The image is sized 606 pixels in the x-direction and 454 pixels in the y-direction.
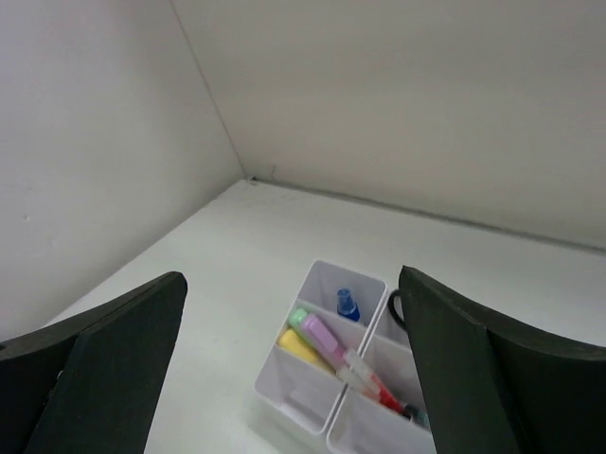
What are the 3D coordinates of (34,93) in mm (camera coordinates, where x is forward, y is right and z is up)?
(627, -458, 232)

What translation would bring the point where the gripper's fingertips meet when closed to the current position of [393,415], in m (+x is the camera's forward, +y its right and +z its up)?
(0.162, 0.080, -0.137)

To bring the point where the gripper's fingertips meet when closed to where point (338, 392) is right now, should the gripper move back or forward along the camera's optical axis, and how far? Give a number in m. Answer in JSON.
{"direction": "forward", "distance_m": 0.215}

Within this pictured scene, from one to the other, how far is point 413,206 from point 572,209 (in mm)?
249

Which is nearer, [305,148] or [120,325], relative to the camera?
[120,325]

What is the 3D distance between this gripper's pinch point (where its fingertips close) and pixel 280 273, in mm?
481

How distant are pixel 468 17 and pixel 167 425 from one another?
2.037 ft

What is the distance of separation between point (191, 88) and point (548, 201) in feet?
2.400

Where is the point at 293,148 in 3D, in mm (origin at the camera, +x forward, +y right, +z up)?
(808, -25, 176)

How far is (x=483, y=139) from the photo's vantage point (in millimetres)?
531

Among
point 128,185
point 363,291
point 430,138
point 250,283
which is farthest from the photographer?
point 128,185

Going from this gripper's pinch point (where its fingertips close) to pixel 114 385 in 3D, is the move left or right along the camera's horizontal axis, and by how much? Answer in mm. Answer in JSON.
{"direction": "left", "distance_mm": 43}

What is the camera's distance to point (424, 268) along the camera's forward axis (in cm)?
55.7

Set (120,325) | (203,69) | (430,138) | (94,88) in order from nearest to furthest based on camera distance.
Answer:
1. (120,325)
2. (430,138)
3. (94,88)
4. (203,69)

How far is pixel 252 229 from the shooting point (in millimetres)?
755

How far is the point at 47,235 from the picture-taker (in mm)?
681

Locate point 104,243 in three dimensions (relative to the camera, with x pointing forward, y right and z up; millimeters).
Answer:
(759, -409, -28)

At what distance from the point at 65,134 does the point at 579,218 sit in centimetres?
84.5

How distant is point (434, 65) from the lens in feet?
1.681

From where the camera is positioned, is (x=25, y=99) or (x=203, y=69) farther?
(x=203, y=69)

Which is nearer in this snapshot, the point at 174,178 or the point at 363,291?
the point at 363,291

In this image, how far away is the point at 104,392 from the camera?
0.296ft

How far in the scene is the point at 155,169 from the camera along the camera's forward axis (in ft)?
2.666

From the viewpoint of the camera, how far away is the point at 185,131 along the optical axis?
0.845 m

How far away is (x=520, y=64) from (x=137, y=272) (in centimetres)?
71.2

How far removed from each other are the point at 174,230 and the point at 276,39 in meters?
0.447

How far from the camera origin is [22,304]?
67.1cm
